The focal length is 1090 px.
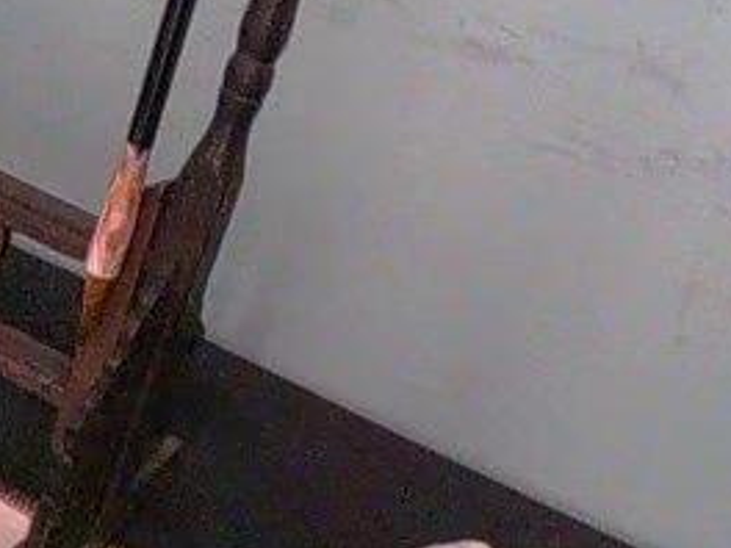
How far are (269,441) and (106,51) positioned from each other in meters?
0.180

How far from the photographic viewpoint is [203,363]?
1.560 feet

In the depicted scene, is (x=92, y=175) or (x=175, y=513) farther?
(x=92, y=175)

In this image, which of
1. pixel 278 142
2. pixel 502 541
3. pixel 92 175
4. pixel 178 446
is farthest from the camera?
pixel 92 175

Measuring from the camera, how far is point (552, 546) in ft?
1.438

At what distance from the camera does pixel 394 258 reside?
46.1 centimetres

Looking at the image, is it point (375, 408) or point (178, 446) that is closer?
point (178, 446)

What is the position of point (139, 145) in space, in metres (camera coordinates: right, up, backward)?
(-0.057, 0.032, -0.280)

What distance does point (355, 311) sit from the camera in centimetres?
47.4

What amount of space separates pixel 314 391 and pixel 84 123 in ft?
0.510

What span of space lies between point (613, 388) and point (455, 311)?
0.240ft

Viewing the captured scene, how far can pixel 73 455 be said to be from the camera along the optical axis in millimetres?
291

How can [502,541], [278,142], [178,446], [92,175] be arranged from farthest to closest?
1. [92,175]
2. [278,142]
3. [502,541]
4. [178,446]

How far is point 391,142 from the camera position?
0.446 metres

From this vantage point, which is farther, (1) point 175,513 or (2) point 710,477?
(2) point 710,477

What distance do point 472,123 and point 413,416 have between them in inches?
5.23

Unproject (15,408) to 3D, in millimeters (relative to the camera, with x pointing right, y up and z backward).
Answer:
(-126, -49, -394)

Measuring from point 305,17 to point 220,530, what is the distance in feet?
0.668

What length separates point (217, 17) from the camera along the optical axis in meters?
0.452

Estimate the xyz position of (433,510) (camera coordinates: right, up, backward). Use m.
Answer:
(0.027, -0.095, -0.432)

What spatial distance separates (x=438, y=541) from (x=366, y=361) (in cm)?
9.5

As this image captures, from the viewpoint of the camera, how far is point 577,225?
0.434 meters

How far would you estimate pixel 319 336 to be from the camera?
482 mm
